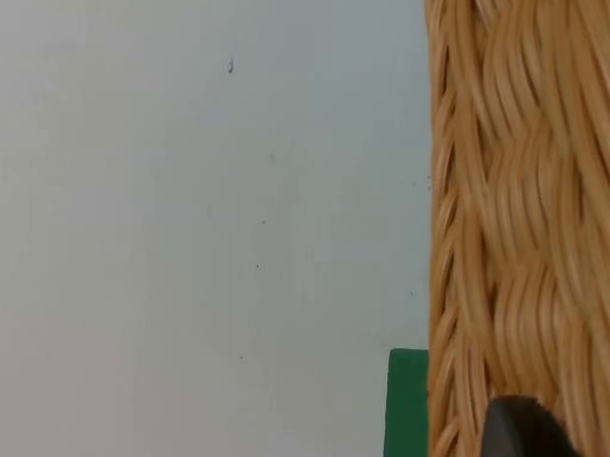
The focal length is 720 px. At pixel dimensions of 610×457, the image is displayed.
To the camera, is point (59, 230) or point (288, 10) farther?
point (288, 10)

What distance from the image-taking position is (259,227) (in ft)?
0.94

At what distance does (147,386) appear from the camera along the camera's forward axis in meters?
0.25

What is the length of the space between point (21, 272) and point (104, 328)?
3.2cm

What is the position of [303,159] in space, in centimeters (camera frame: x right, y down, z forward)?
(0.0, -2.9, 30.2)

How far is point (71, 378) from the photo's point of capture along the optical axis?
23.9 cm

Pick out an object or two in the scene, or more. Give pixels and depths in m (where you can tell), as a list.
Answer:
- green block (404, 412): 0.271 m
- basket (544, 176)

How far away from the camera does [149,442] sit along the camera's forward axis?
0.820ft

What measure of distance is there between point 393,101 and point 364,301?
9.3 cm

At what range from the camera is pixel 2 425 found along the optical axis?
22.9cm

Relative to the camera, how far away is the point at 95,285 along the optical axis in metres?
0.25

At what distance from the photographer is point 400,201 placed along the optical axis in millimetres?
324

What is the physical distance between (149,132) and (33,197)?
0.161 feet

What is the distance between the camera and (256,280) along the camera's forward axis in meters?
0.28

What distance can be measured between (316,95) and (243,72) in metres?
0.03

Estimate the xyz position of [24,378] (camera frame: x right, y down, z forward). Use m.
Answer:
(-0.090, 0.048, 0.232)

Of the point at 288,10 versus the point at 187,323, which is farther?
the point at 288,10
